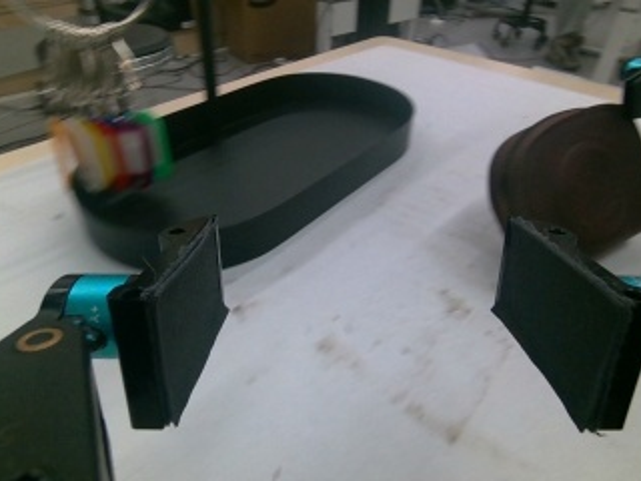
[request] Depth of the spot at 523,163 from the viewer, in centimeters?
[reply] 23.8 centimeters
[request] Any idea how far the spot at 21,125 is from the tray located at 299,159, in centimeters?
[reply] 194.5 centimeters
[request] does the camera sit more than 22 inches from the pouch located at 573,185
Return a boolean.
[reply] false
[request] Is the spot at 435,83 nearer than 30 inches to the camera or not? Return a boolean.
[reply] true
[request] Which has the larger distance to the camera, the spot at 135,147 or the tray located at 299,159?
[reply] the tray located at 299,159
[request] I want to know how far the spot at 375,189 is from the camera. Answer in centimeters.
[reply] 32.8 centimeters
